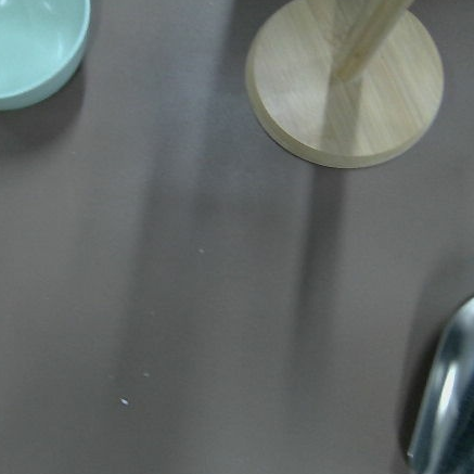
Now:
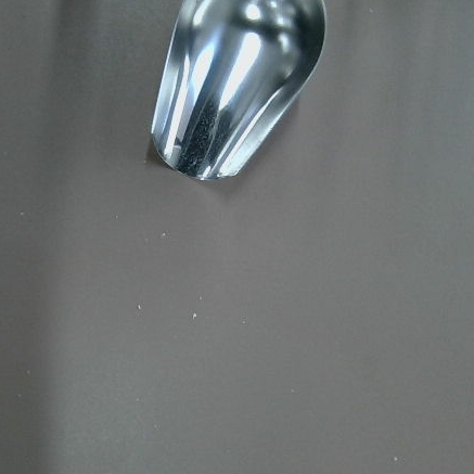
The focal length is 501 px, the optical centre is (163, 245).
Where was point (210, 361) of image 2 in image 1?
out of view
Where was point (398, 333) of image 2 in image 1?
out of view
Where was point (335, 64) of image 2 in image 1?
out of view
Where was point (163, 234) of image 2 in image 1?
out of view
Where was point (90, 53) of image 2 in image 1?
[329, 355]
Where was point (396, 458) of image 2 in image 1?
out of view
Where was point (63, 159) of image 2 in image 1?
[303, 469]
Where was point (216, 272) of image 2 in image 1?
out of view
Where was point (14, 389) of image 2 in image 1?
out of view
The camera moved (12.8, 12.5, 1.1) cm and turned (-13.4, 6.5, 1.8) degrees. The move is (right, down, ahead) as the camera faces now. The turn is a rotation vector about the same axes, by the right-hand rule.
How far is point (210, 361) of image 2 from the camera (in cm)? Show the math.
Same point in image 1: out of view, so can't triangulate
Estimated depth: about 36.8 cm
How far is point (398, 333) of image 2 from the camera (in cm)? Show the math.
Same point in image 1: out of view, so can't triangulate
Estimated depth: about 38.0 cm
